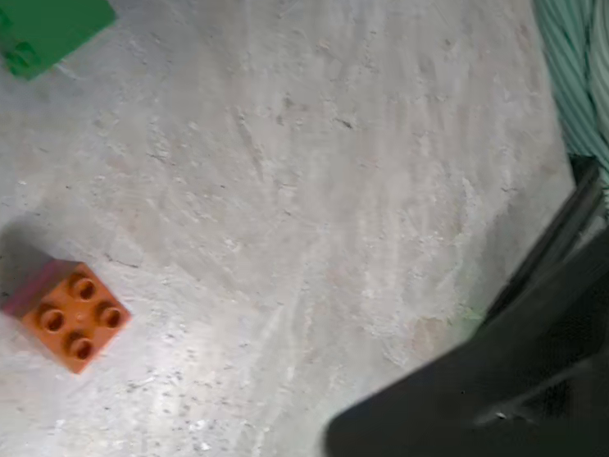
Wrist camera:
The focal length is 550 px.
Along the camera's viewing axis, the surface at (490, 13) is 506 mm out.
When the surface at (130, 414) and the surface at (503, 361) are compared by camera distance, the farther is the surface at (130, 414).
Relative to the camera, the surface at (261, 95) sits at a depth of 343 mm.
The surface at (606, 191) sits 675 mm from the camera.
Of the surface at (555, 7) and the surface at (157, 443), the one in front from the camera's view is the surface at (157, 443).
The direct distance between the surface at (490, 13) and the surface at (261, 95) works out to 281 mm.
